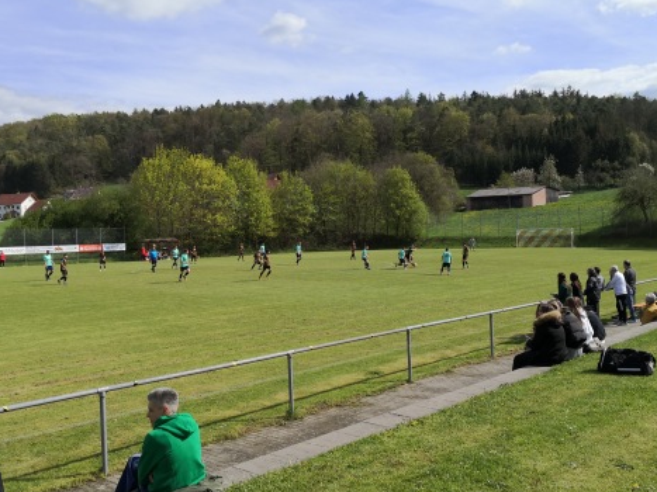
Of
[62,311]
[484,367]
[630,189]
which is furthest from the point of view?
[630,189]

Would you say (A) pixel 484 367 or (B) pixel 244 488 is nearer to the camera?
(B) pixel 244 488

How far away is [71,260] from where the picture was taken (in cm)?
6614

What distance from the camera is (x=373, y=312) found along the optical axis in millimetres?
20899

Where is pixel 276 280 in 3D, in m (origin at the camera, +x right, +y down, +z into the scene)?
(-2.77, 1.84, 34.45)

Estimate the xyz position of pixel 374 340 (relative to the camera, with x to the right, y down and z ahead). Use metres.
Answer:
(1.16, 2.37, 15.99)

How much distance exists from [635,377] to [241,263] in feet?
152

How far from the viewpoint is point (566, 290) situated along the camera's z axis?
624 inches

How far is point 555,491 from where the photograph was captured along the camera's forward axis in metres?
5.09

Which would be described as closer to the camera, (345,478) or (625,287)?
(345,478)

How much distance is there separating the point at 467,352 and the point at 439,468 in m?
8.26

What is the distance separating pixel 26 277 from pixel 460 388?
129 feet

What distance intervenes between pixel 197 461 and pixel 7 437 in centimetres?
518

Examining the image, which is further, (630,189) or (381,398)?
(630,189)

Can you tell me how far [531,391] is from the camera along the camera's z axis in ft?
27.1

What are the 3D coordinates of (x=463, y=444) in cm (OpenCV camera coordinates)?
(133, 196, 632)

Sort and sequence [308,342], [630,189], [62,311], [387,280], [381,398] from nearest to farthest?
[381,398] < [308,342] < [62,311] < [387,280] < [630,189]

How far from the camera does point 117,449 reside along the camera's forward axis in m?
8.26

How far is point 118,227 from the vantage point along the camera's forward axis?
76617mm

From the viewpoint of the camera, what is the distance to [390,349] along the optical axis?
14711 mm

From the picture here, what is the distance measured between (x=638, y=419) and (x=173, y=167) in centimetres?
7524

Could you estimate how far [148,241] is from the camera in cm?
7134

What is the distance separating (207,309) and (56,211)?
6353cm
